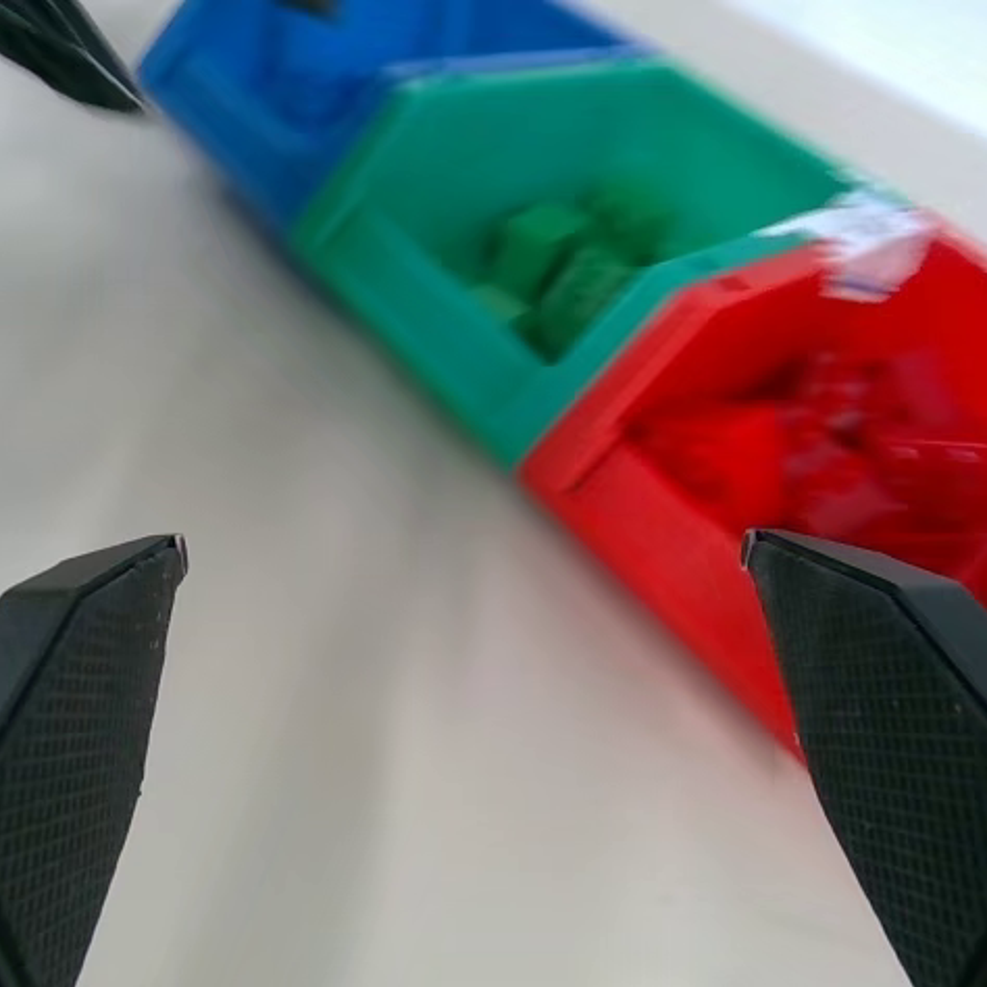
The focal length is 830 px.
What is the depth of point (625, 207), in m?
0.335
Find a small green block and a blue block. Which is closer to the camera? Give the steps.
Small green block: pixel (546, 234), depth ≈ 30.6 cm
Blue block: pixel (271, 84), depth ≈ 33.9 cm
Comparison: 30.6 < 33.9
Answer: small green block
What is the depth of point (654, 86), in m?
0.322
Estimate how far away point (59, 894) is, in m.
0.068
